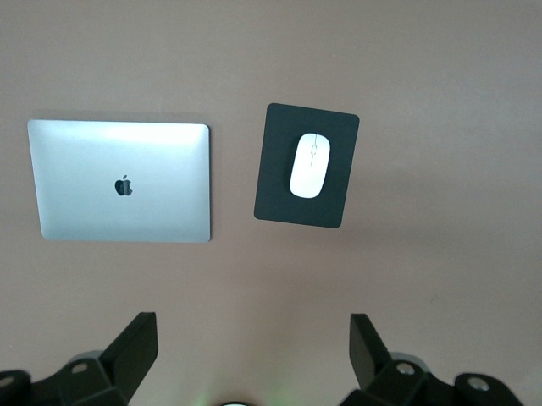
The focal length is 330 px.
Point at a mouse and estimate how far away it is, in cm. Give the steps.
Position in the image: (311, 165)
Endpoints: (303, 197), (316, 135)
Size in pixels = √((316 − 303)² + (197 − 135)²) = 63 px
Real size ≈ 11.1 cm
Distance from the camera = focal length × real size ÷ size in pixels = 330 × 11.1 ÷ 63 = 58.1 cm
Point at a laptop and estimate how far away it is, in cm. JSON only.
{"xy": [119, 179], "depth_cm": 57.6}
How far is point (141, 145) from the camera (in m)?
0.565
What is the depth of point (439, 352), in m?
0.688
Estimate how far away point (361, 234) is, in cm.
62.6
